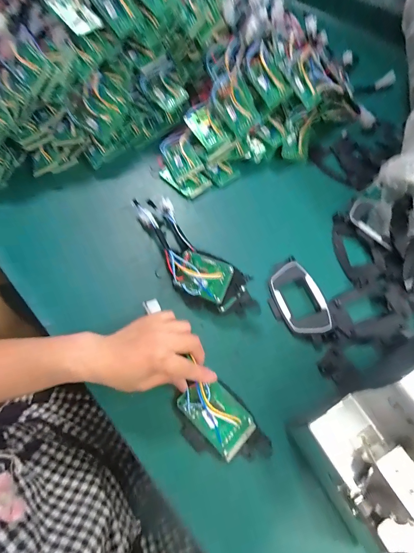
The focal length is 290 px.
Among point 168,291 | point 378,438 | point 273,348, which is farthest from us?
point 168,291

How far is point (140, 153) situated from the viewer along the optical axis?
511 millimetres

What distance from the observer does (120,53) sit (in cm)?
46.3

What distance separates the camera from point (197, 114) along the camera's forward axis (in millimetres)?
491

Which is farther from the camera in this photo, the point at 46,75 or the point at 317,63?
the point at 317,63

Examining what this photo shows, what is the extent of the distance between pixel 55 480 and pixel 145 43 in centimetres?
62.8

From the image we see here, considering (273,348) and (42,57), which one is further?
(42,57)

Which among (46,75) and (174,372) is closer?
(174,372)

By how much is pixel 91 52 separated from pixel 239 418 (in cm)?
56.5

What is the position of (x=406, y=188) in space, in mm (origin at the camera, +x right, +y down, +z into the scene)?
(257, -113, 376)

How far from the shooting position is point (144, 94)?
47.4 centimetres

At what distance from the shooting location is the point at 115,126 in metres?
0.473

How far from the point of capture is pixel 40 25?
46.5 cm

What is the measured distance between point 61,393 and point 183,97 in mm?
534

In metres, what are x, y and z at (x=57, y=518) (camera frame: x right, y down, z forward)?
(-0.144, 0.232, 0.281)

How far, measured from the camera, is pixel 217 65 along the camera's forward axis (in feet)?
1.547

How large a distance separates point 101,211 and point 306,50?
428mm

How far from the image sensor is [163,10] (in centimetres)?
45.9

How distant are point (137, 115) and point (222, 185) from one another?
19.6 centimetres

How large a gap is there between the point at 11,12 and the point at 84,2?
0.489 ft

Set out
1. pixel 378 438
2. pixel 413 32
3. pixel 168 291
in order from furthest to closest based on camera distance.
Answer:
pixel 413 32, pixel 168 291, pixel 378 438

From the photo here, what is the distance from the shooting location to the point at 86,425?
453mm

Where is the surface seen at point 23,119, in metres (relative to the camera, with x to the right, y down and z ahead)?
(-0.293, -0.250, 0.466)
